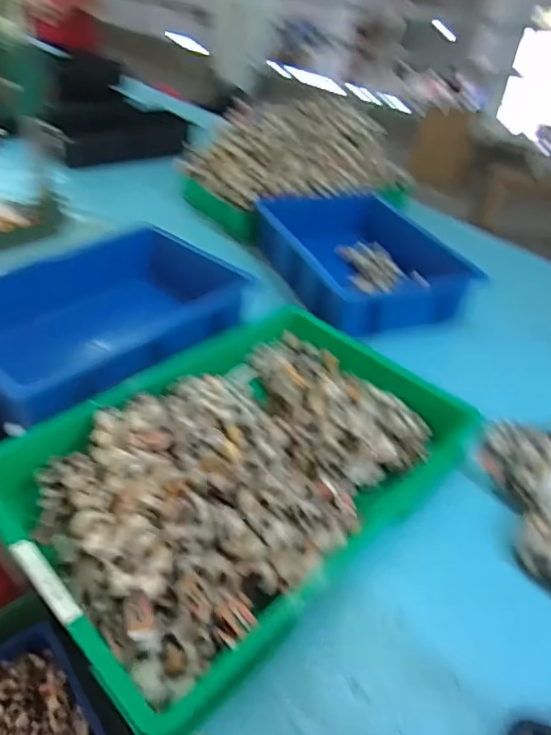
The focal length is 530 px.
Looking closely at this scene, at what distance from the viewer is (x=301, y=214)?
1187mm

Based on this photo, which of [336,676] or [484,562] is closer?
[336,676]

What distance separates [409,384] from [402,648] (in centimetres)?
36.6

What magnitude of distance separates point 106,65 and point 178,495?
6.457 ft

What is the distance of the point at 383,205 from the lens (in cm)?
128.8

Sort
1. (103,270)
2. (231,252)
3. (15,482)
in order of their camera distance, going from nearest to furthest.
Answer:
(15,482) < (103,270) < (231,252)

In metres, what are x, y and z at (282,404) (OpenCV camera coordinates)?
(0.009, 0.051, 0.729)

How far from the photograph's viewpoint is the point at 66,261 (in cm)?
88.0

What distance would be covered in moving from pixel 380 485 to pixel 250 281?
0.433m

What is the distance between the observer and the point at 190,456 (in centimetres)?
63.8

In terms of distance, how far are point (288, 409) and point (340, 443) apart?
9.0cm

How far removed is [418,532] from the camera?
2.117 ft

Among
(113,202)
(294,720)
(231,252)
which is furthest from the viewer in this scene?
(113,202)

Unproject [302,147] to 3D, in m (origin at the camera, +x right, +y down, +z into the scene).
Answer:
(0.064, -0.526, 1.264)

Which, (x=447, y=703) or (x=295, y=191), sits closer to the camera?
(x=447, y=703)

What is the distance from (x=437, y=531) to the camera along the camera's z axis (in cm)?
65.2

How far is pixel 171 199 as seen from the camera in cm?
138.8

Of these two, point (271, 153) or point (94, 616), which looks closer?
point (94, 616)

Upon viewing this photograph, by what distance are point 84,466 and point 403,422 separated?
0.423m

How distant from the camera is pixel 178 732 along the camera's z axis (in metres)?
0.445

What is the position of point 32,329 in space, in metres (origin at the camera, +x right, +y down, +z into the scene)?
(-0.409, -0.063, 0.870)

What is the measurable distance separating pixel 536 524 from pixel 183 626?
1.403ft

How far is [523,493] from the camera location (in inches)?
27.26
